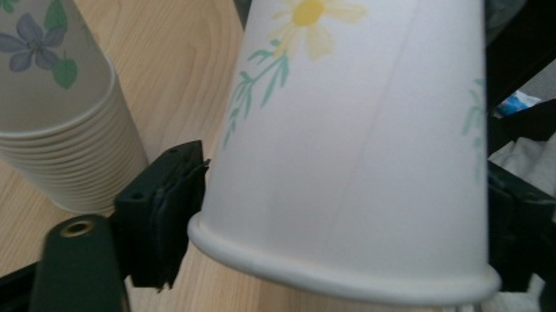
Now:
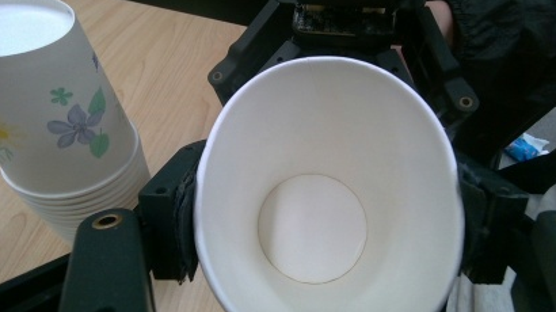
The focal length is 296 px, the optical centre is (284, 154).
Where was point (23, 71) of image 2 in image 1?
out of view
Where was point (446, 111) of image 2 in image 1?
moved
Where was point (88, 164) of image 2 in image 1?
[55, 96]
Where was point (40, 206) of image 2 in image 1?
[3, 149]
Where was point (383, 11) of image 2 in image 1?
moved
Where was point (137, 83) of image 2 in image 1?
[114, 25]
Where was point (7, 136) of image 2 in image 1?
out of view
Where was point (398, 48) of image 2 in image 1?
moved
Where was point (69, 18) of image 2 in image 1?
out of view
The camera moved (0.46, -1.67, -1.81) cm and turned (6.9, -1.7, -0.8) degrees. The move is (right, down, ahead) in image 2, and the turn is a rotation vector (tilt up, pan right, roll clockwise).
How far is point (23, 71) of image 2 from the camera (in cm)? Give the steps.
Same point in image 1: out of view, so can't triangulate
Depth by eye ≈ 11.5 cm
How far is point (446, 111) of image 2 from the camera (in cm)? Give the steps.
Same point in image 1: it moved, so can't triangulate
Depth by eye ≈ 12.6 cm
